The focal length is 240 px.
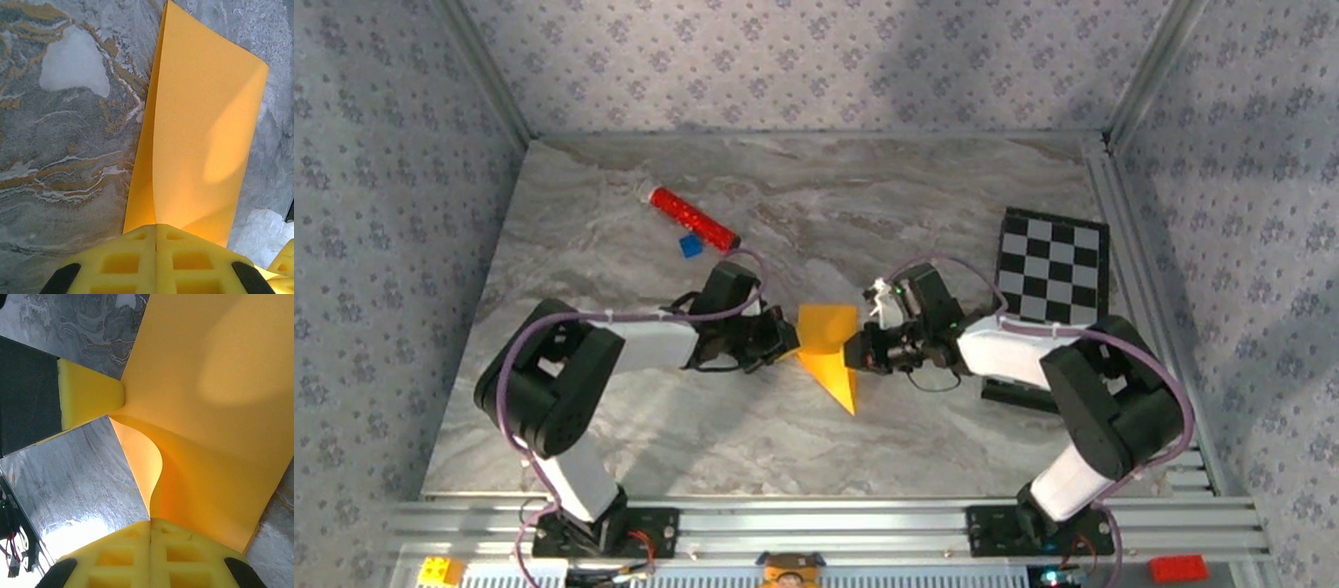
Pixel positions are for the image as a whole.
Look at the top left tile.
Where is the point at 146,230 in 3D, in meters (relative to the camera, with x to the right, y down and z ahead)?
(0.000, 0.029, 0.083)

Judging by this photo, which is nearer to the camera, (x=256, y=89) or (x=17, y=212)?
(x=17, y=212)

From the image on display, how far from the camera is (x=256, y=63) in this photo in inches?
5.47

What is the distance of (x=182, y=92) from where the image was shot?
99 millimetres

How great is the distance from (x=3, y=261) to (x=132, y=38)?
0.252 feet

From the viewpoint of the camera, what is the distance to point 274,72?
0.530 feet

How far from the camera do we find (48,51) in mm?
61

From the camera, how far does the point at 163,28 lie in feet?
0.278

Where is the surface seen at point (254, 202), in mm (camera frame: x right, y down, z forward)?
(93, 49, 207)

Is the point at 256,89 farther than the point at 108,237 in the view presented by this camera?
Yes

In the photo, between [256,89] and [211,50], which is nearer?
[211,50]

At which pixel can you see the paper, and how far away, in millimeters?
[202, 122], 115 millimeters

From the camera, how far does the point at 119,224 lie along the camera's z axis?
0.097m

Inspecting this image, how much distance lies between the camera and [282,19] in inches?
5.82

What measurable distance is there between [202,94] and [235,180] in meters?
0.076

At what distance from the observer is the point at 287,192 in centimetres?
28.1

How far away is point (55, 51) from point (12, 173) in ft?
0.110

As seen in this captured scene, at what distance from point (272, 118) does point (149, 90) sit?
0.445 ft
